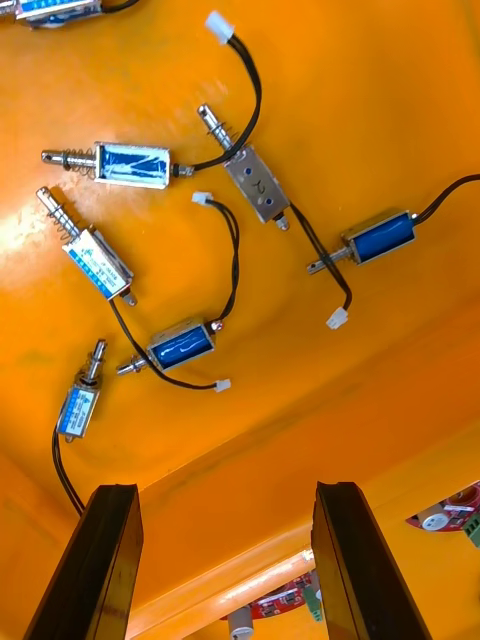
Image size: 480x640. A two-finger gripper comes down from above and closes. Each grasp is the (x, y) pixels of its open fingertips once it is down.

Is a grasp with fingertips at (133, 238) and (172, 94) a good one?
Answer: Yes

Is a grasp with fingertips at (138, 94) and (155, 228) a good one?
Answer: Yes

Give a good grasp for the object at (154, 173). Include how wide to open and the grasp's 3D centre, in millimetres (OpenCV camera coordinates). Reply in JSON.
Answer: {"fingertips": [[118, 116], [122, 211]], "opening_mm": 38, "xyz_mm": [-47, -62, 167]}

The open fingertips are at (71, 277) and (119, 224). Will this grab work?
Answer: Yes

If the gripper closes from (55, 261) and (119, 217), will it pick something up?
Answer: Yes

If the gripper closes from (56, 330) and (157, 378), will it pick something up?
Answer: No

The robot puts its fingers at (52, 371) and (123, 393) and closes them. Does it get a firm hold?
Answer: Yes

